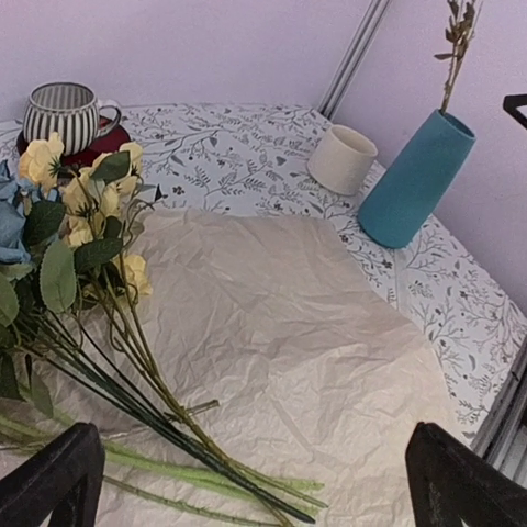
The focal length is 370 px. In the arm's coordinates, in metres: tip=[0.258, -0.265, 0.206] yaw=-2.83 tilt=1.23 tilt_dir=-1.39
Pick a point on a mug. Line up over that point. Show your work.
Mug: at (51, 114)
Where the gripper would land: (159, 503)
Error right in the image ≈ -0.204 m
Error up in the image ≈ 0.345 m
Image right, in the arm's axes = (cos(yaw), sin(yaw)) = (cos(-2.83), sin(-2.83)) = (-0.952, -0.307)
Image up, in the arm's axes = (-sin(yaw), cos(yaw)) = (0.307, -0.952)
Move = error right * image right + error up * image up = -0.204 * (-0.952, -0.307) + 0.345 * (0.307, -0.952) = (0.300, -0.266) m
Goal = tip + move = (0.258, -0.265) + (0.300, -0.266) = (0.558, -0.531) m
Length of the move = sqrt(0.300^2 + (-0.266)^2) = 0.401 m
Already lined up (within 0.02 m)? 0.401 >= 0.02, so no
